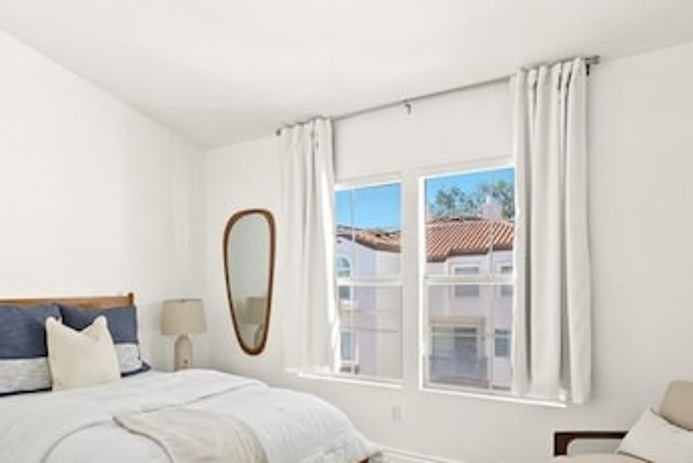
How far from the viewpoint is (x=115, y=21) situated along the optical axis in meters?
3.21

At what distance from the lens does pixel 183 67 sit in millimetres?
3631

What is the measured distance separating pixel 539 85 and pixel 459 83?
482 millimetres

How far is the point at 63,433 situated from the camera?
6.09 ft

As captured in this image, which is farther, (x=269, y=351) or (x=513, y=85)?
(x=269, y=351)

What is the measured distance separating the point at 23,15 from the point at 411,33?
2295mm

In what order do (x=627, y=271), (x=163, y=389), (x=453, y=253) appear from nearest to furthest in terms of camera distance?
(x=163, y=389) < (x=627, y=271) < (x=453, y=253)

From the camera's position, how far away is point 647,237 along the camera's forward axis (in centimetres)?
310

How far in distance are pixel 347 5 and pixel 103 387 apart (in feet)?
7.82

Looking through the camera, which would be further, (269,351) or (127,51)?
(269,351)

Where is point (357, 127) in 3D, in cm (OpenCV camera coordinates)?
(5, -74, 411)

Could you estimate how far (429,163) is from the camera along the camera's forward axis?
12.4 ft

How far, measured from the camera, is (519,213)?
11.0ft

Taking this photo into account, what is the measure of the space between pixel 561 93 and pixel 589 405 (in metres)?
1.76

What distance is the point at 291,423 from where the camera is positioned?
234cm

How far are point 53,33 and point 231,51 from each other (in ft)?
3.73

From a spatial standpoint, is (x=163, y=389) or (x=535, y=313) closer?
(x=163, y=389)

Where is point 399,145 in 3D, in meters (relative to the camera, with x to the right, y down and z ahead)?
(0.34, -0.57, 3.92)

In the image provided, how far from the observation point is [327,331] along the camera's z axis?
13.2 ft

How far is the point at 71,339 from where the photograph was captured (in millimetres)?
2841

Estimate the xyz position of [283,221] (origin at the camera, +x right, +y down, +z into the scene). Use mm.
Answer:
(-518, -61, 4272)

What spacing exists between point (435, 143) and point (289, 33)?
1.21m

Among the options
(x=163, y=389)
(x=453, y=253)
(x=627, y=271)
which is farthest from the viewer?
(x=453, y=253)
